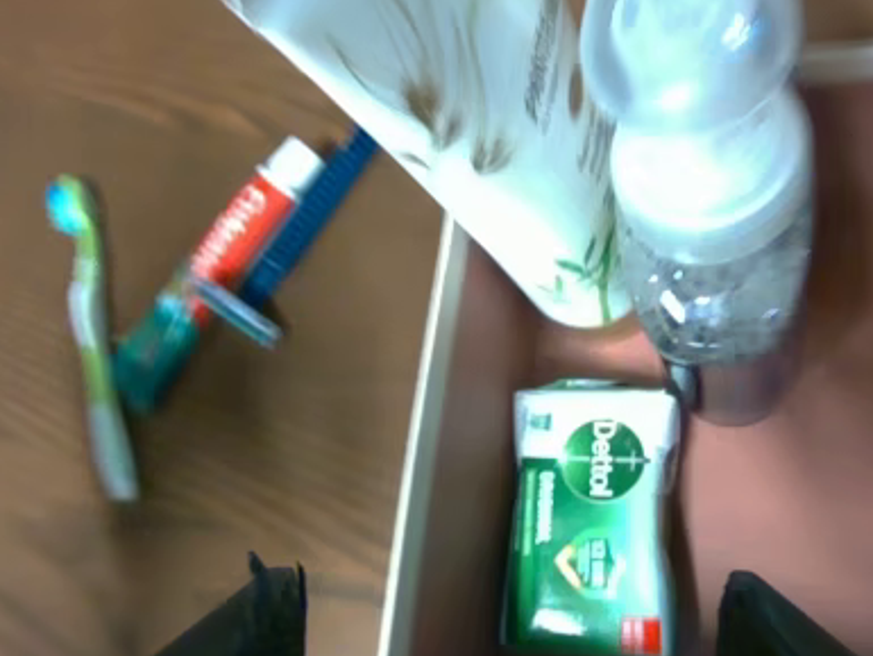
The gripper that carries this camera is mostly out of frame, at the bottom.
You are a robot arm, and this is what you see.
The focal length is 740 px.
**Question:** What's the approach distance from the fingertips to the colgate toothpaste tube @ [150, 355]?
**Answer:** Approximately 24.2 cm

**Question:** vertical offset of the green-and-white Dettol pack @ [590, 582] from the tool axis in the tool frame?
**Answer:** Down by 9.1 cm

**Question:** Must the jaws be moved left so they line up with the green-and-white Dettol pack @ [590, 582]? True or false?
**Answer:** False

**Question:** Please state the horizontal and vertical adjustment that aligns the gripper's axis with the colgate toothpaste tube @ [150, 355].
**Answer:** Left by 17.1 cm / down by 7.0 cm

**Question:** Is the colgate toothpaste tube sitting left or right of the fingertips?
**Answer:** Left

